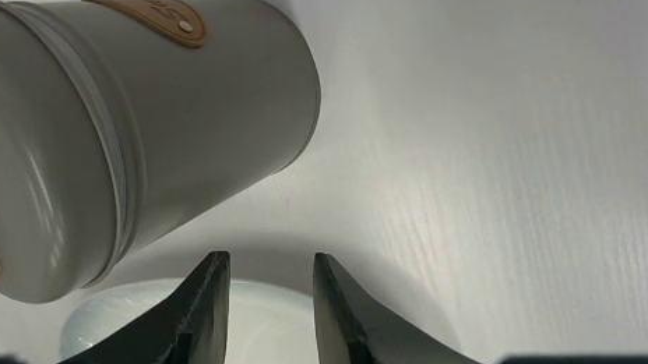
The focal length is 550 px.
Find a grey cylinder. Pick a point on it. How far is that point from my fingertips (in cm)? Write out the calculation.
Where the fingertips would meet: pixel (269, 265), depth ≈ 14.9 cm
Grey cylinder: pixel (105, 119), depth ≈ 16.3 cm
Forward = object depth − fingertip depth = 16.3 − 14.9 = 1.4 cm
Right of the fingertips ≈ -4.9 cm
Down from the fingertips ≈ -4.2 cm
Distance = √(forward² + right² + down²) = √(1.4² + (-4.9)² + (-4.2)²) = 6.6 cm
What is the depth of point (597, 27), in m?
0.216
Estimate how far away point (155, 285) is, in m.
0.370
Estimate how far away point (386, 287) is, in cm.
30.5
